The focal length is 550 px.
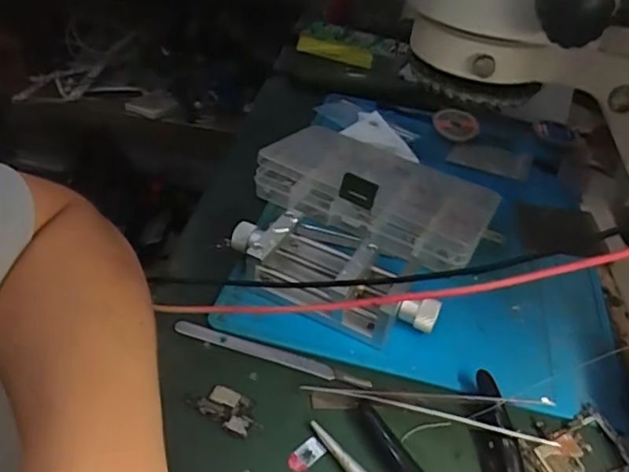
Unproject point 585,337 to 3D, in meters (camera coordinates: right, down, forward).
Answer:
(0.177, 0.067, 0.362)

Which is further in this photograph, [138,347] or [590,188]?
[590,188]

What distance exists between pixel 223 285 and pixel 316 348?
6.8 cm

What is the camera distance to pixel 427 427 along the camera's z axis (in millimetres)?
291

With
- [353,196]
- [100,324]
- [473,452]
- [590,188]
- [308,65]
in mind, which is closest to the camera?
[100,324]

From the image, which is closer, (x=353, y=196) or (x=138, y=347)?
(x=138, y=347)

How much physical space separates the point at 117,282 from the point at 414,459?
0.579ft

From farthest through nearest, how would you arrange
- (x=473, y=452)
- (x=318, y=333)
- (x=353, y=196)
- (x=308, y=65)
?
(x=308, y=65), (x=353, y=196), (x=318, y=333), (x=473, y=452)

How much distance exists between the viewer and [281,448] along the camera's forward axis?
0.28 metres

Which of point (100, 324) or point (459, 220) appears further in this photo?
point (459, 220)

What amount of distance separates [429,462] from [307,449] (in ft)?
0.20

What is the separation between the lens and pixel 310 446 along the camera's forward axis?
27.8 centimetres

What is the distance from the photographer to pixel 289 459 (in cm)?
27.1

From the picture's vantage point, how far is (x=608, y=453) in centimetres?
29.1

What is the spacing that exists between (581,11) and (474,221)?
177 mm

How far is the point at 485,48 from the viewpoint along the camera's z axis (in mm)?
292

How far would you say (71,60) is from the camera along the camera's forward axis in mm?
1090

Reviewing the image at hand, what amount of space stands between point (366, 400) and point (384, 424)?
0.01 m

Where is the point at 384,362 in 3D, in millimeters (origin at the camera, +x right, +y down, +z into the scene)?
(40, 73, 319)

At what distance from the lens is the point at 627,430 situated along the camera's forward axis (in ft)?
0.98

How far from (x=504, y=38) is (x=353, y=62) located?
0.35 m

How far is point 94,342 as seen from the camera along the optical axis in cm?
24.6

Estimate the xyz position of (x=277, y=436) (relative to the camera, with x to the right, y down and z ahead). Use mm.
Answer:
(-19, 101, 280)
